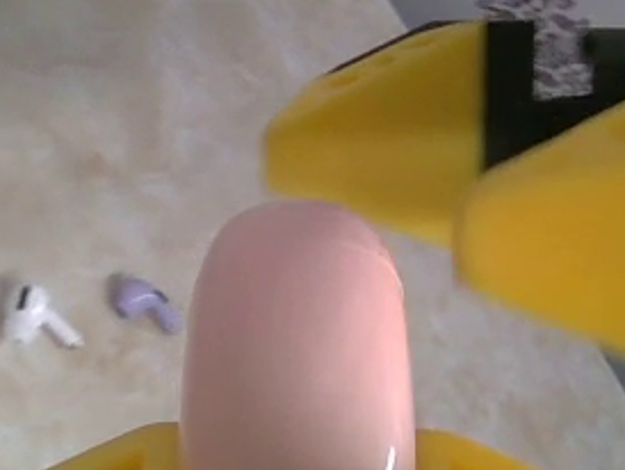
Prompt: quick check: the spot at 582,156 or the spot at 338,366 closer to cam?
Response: the spot at 338,366

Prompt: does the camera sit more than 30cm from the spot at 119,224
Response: yes

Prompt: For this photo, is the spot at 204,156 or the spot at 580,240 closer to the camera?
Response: the spot at 580,240

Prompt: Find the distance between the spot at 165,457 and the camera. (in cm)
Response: 8.2cm

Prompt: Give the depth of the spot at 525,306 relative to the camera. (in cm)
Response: 12.2cm

